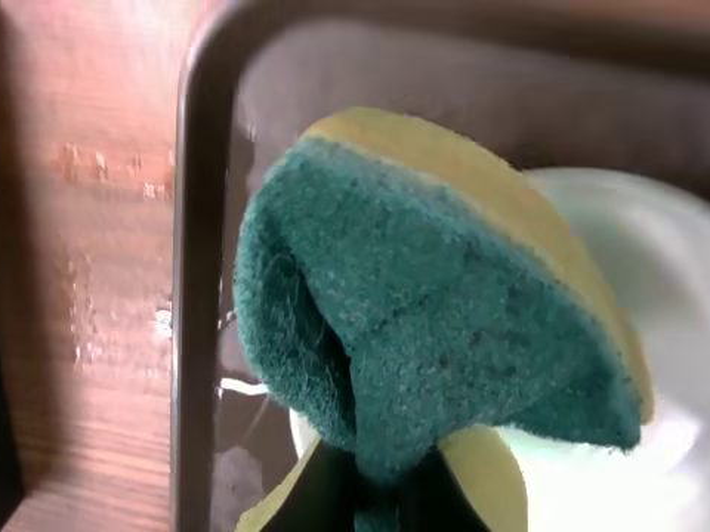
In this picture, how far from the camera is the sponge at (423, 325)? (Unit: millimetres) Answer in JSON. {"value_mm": 69}
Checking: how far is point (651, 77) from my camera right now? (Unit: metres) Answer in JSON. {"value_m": 0.151}
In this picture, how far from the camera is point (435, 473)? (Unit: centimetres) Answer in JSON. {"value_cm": 6.7}
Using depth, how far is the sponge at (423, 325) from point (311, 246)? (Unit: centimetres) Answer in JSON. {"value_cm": 2.0}
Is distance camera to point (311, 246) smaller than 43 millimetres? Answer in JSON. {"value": false}
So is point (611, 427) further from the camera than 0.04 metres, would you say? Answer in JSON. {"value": true}
